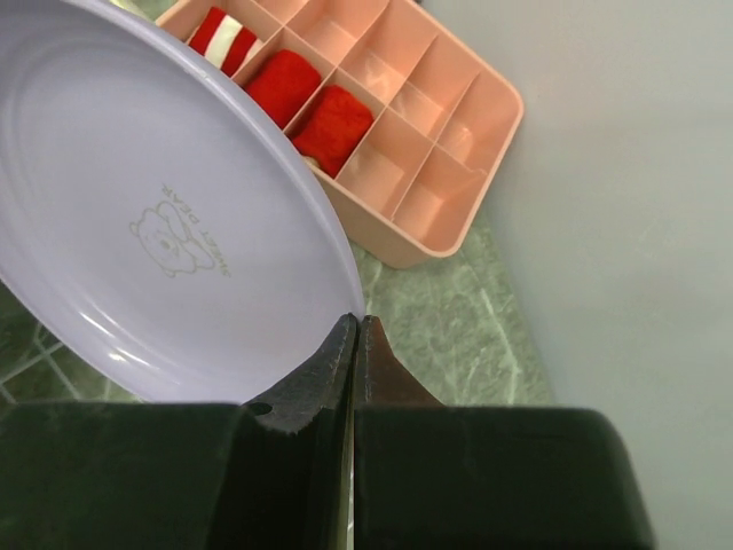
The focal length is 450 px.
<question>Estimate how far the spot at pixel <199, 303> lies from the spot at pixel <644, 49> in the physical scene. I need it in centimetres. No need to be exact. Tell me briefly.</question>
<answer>Around 40 cm.</answer>
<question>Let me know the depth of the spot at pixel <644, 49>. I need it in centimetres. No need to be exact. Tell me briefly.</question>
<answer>Around 37 cm.</answer>
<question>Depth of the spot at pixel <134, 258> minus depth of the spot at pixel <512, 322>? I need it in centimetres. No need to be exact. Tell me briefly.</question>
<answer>About -33 cm.</answer>
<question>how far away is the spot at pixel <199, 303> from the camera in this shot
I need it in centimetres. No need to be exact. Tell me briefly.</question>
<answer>Close to 19 cm.</answer>
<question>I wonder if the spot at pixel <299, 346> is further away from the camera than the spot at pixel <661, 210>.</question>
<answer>No.</answer>
